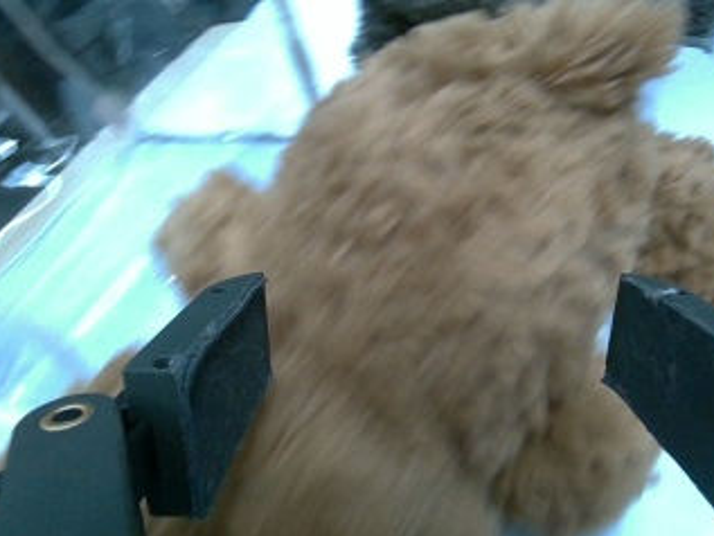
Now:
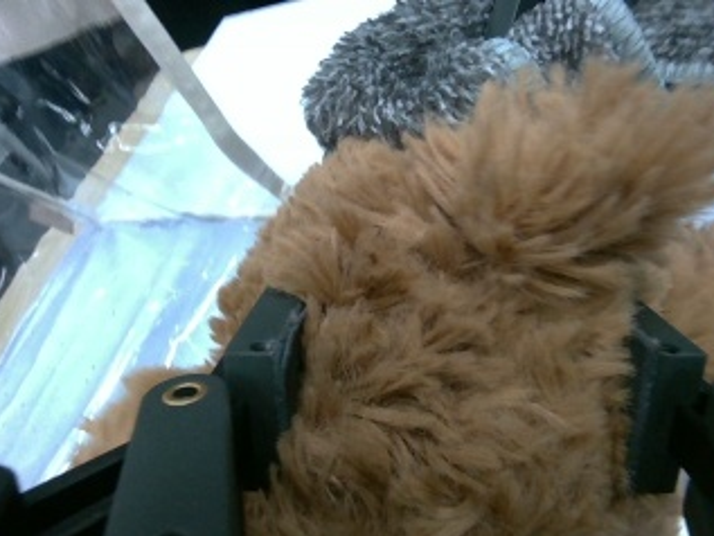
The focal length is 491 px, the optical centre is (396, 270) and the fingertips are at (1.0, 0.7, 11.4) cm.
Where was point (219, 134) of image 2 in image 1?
[289, 39]
